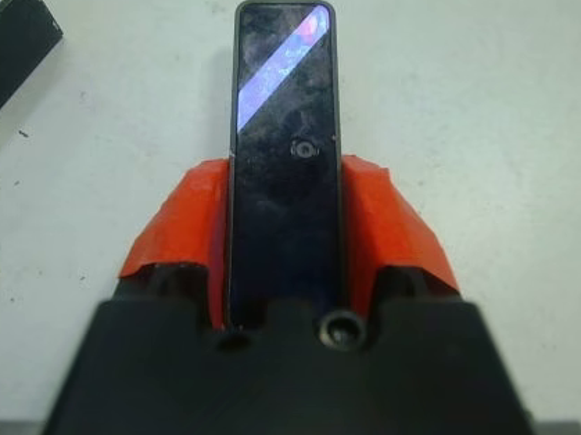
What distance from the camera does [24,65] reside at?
11.6 centimetres

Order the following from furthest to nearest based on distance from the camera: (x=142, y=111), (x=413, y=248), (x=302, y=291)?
(x=142, y=111)
(x=302, y=291)
(x=413, y=248)

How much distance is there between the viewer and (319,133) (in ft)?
0.353

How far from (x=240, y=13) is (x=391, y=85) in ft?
0.165

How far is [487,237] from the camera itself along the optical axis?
0.385ft

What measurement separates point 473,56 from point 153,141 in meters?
0.104

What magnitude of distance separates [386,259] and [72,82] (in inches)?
4.16

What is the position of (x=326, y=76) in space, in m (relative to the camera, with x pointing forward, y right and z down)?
(0.111, 0.010, -0.038)

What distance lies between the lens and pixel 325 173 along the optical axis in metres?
0.106

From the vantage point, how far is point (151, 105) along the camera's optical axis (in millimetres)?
121

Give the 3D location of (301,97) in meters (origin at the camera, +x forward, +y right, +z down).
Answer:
(0.110, 0.003, -0.032)

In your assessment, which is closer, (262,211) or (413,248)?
(413,248)

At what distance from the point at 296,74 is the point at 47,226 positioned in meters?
0.078

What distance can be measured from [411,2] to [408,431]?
0.134 m

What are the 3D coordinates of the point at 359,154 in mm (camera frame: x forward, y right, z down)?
(121, 20, -19)

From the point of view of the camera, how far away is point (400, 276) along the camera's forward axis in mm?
74

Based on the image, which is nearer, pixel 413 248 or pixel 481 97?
pixel 413 248

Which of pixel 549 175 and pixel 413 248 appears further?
pixel 549 175

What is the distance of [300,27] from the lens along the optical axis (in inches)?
4.49

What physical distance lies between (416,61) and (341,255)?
7.1 centimetres

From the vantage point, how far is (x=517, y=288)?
114mm

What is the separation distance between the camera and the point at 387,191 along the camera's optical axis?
95 millimetres

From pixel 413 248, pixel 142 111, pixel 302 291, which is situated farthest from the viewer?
pixel 142 111
